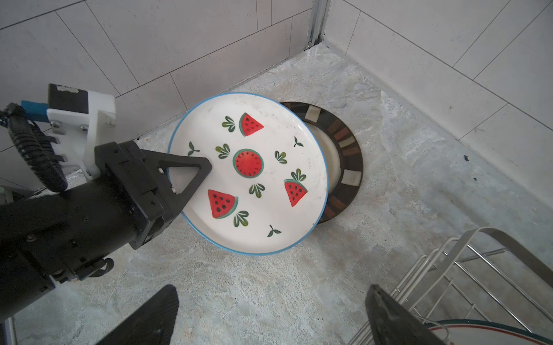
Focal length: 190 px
Q: camera to the spot at [391, 330] distance pls
Measure in centimeters.
A: 7.3
Q: Depth of the spot at [140, 51] from the viewer? Measure in centimeters.
A: 33.1
Q: If you measured from the camera, would the spot at [434, 126] or the spot at [243, 198] be closer?
A: spot at [243, 198]
Q: I wonder if the spot at [236, 229] is further away from the camera than the spot at [369, 26]. Write 1 for yes and 0 for no.
A: 0
